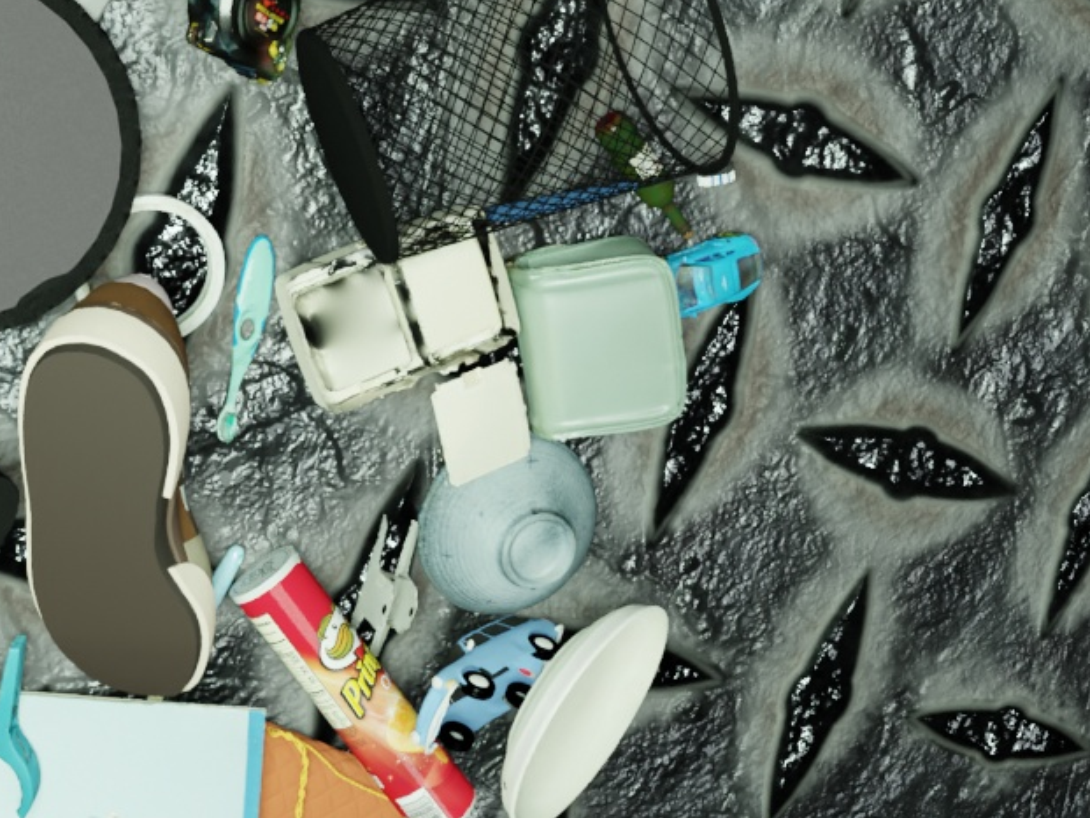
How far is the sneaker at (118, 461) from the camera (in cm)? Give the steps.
Edge pixels: (107, 281), (157, 697)
Actual size across the view ≈ 25.4 cm
Size in the image = √((157 - 107)² + (697 - 281)²) = 419 px
Focal length ≈ 1610 px
Depth = focal length · actual size / size in the image = 1610 · 25.4 / 419 = 97.6 cm
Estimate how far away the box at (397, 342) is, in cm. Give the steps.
Edge pixels: (282, 323), (519, 323)
Actual size across the view ≈ 15.3 cm
Size in the image = 519 - 282 = 237 px
Depth = focal length · actual size / size in the image = 1610 · 15.3 / 237 = 103.9 cm
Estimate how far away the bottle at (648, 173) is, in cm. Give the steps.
Edge pixels: (603, 115), (692, 236)
Actual size across the view ≈ 10.1 cm
Size in the image = √((692 - 603)² + (236 - 115)²) = 150 px
Depth = focal length · actual size / size in the image = 1610 · 10.1 / 150 = 108.4 cm
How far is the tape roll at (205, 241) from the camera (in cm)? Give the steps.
Edge pixels: (140, 194), (194, 332)
Actual size across the view ≈ 9.0 cm
Size in the image = √((194 - 140)² + (332 - 194)²) = 148 px
Depth = focal length · actual size / size in the image = 1610 · 9.0 / 148 = 97.9 cm
